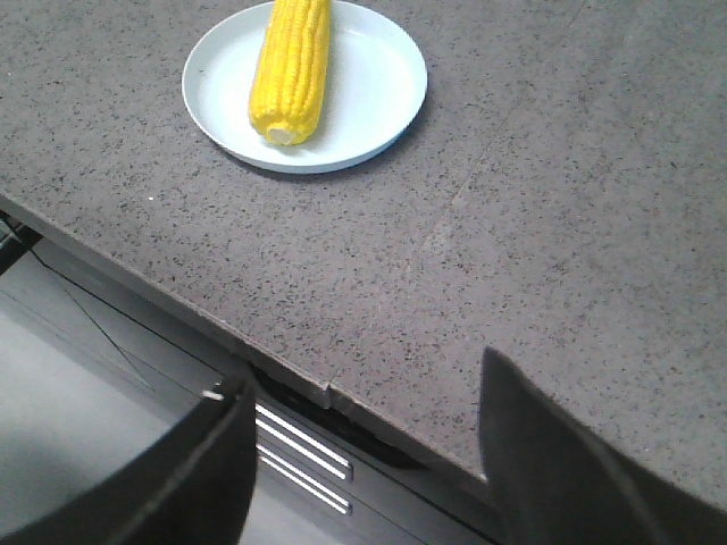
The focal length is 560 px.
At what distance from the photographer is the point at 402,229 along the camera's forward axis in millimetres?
376

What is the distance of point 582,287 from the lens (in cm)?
35.6

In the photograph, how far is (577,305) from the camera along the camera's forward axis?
1.144ft

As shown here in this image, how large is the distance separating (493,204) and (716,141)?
18.7cm

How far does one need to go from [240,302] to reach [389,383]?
0.104 m

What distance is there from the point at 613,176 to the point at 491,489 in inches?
13.77

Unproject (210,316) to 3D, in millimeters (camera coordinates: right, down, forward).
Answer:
(-91, 35, 340)

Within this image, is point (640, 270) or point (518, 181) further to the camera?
point (518, 181)

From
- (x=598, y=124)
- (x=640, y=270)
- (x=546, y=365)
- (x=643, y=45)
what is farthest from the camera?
(x=643, y=45)

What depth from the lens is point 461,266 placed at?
14.25 inches

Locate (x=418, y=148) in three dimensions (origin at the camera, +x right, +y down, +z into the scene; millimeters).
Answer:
(43, -83, 415)

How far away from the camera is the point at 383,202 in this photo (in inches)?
15.26

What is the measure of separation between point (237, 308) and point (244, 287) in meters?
0.015

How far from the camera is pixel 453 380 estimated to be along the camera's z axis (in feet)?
1.054

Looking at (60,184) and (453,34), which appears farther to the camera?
(453,34)

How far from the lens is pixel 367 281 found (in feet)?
1.164

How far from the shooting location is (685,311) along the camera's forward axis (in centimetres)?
34.8

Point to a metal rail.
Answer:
(301, 449)
